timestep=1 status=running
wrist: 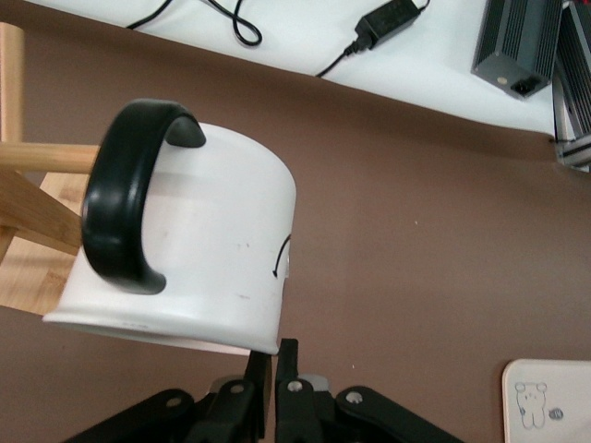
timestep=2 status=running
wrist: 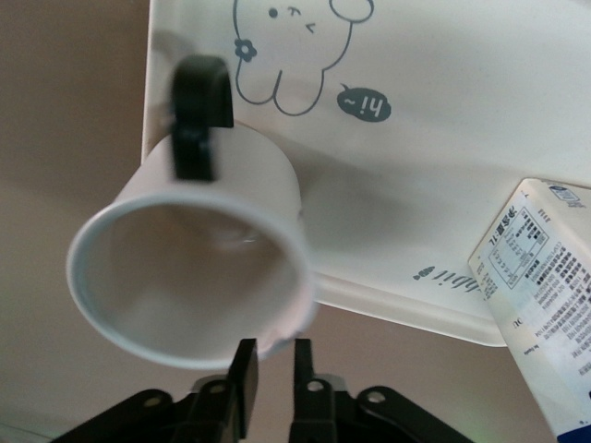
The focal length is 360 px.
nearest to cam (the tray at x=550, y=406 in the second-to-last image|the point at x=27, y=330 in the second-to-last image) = point at x=27, y=330 in the second-to-last image
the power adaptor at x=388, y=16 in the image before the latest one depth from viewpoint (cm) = 58.1
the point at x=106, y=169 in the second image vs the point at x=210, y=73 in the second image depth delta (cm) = 9.8
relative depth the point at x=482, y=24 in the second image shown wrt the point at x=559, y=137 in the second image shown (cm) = -2.8
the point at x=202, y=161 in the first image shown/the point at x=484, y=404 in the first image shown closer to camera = point at x=202, y=161 in the first image shown
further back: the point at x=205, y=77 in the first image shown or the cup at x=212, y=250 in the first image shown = point at x=205, y=77 in the first image shown
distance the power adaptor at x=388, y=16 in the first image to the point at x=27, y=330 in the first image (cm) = 65.8
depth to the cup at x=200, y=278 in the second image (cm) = 19.9
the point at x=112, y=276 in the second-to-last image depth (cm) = 10.3
